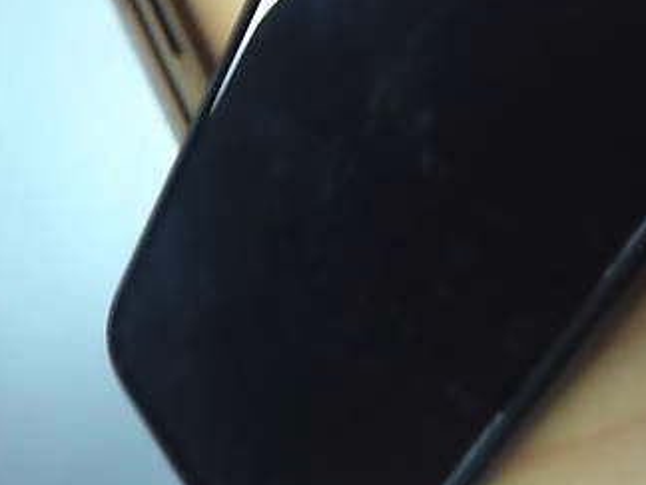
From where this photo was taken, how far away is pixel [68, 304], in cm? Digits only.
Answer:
23.2
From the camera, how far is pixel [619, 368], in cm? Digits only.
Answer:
13.2
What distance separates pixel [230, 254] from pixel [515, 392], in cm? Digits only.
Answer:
5.9
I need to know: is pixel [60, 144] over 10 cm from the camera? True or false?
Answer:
true
